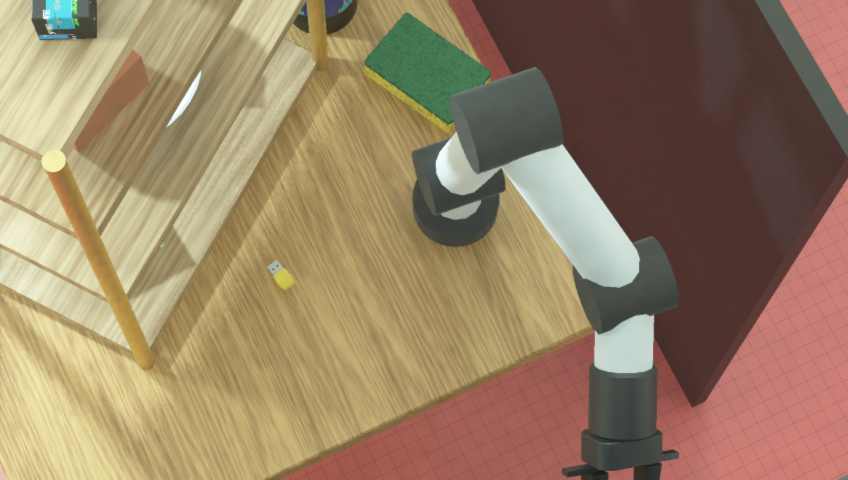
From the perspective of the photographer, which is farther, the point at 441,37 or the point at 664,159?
the point at 664,159

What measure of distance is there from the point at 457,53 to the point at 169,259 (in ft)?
1.16

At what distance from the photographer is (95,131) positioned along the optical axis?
1548 millimetres

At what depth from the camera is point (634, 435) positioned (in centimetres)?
165.0

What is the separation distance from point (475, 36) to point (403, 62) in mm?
810

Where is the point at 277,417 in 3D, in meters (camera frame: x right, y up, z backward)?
(-0.140, -0.169, -1.861)

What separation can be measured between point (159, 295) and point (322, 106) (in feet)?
0.84

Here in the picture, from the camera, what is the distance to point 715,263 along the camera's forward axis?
7.227 feet

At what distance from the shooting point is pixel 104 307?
1.88 m

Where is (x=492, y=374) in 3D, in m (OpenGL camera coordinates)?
(0.066, -0.130, -1.881)

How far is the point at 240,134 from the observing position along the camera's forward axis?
193.3 cm

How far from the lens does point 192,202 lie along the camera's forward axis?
1910 mm

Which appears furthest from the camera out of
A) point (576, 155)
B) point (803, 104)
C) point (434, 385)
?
point (576, 155)

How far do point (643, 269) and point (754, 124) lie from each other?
1.073 feet

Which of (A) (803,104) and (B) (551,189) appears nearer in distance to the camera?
(B) (551,189)

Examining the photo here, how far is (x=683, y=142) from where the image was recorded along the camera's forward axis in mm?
2123

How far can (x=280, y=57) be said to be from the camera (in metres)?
1.96
